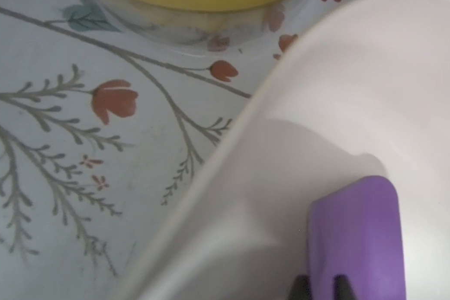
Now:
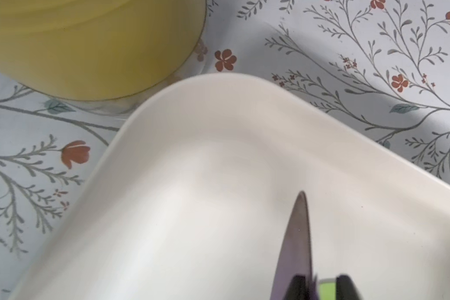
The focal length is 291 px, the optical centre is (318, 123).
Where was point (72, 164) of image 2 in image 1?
[109, 117]
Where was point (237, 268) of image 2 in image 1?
hidden
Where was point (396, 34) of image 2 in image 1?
out of view
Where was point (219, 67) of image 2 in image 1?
out of view
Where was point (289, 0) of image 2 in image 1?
out of view
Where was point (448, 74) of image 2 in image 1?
out of view
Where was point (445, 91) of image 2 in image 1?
out of view
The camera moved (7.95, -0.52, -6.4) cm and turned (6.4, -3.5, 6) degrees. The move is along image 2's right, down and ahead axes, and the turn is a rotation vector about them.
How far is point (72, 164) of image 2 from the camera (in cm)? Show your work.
Same point in image 1: (109, 117)
Lens distortion: small
With the camera's turn undone = (109, 117) rotated by (-6.4, 3.5, -6) degrees = (135, 169)
Shift in x = 135 - 72 = 63 px
Pixels from centre = 135 - 318 = -183 px
Depth = (focal length * move right - pixels from centre * move ahead) / shift = (291 * 7.95 - (-183) * (-6.4)) / 63 = (2313.45 - 1171.2) / 63 = 1142.25 / 63 = 18.1 cm
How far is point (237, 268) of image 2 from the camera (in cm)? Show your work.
Same point in image 1: hidden, so can't triangulate
Depth ≈ 18.9 cm
